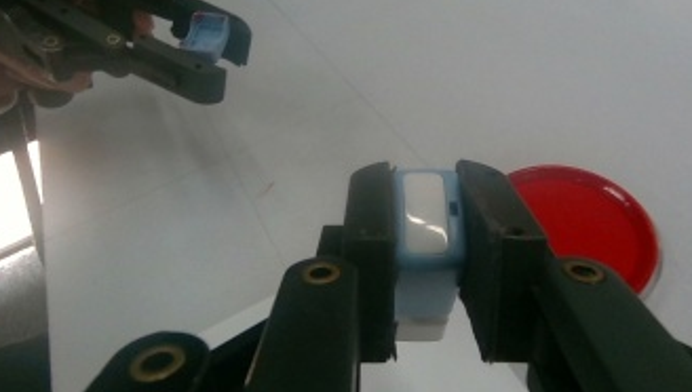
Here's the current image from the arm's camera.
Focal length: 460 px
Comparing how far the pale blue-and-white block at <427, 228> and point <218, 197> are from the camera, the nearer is the pale blue-and-white block at <427, 228>.
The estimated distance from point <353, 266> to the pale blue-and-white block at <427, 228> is 0.9 in.
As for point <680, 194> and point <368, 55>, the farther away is point <368, 55>.
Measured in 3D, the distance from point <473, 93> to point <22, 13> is 9.0 in.
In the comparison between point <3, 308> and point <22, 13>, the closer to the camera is point <22, 13>.
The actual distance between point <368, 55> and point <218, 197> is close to 5.8 in.
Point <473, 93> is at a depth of 11.0 in.
